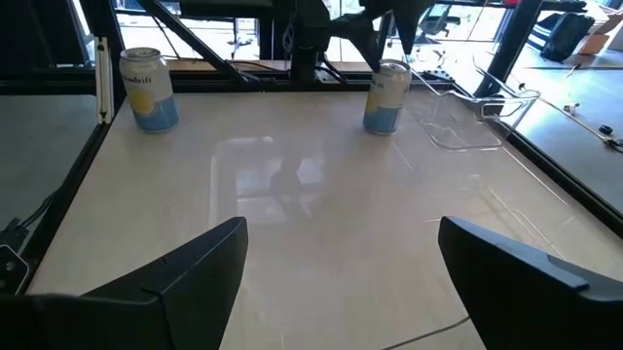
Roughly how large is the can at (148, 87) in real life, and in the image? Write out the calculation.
Physical span ≈ 13.1 cm
Opposite edges: (138, 47), (159, 131)
Span in the image = √((159 − 138)² + (131 − 47)²) = 87 px
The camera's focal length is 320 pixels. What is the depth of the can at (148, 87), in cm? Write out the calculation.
Distance from the camera = focal length × physical span / span in the image = 320 × 13.1 / 87 = 48.2 cm
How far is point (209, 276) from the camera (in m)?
0.08
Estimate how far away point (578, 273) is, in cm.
6.6
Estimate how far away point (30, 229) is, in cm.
35.0
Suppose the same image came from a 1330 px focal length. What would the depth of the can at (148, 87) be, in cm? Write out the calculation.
Distance from the camera = focal length × physical span / span in the image = 1330 × 13.1 / 87 = 200.3 cm
